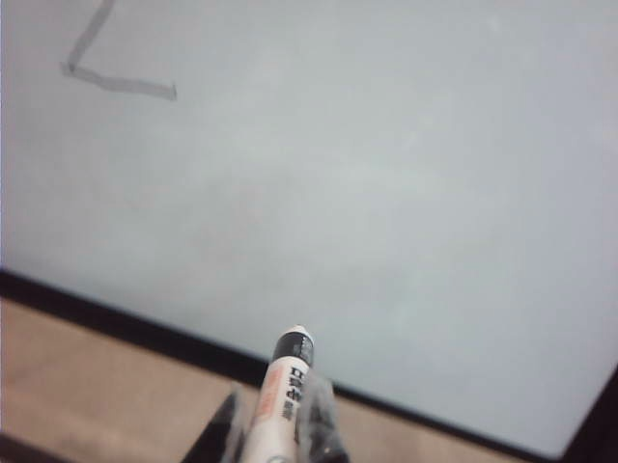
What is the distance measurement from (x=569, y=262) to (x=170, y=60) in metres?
0.321

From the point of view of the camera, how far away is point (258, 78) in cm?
31.4

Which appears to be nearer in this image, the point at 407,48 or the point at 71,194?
the point at 407,48

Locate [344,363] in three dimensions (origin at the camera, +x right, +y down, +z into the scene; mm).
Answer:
(26, 117, 387)

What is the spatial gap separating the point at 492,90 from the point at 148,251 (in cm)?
31.4

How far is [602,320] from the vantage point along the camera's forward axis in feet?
1.006

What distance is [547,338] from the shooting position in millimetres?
324

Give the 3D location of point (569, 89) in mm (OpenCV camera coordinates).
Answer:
(149, -83, 258)

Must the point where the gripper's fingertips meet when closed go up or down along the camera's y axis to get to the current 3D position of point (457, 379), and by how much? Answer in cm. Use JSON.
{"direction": "down", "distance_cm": 8.5}

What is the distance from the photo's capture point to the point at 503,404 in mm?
358

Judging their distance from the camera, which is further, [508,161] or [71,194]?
[71,194]

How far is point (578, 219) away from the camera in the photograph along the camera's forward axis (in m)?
0.285

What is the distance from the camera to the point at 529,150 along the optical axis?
0.277 m

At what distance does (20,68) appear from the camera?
0.381m

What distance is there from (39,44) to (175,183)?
0.163 m

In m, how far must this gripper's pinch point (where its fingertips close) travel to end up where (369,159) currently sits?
0.234

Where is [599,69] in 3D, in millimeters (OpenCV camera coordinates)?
(162, -91, 250)

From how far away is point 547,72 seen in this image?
0.847ft

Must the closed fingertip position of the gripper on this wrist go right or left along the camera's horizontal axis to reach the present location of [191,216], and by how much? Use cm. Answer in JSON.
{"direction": "left", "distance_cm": 9.6}

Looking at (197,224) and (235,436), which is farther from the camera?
(197,224)

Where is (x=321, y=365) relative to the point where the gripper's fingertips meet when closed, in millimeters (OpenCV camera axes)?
(15, 84, 299)

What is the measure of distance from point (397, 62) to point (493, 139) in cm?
7.9

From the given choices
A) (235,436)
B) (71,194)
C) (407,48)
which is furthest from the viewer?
(71,194)

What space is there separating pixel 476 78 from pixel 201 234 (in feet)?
0.804

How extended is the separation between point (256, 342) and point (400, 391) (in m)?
0.135

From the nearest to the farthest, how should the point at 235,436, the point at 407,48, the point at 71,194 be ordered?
the point at 235,436, the point at 407,48, the point at 71,194

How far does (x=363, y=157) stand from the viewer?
30.9 cm
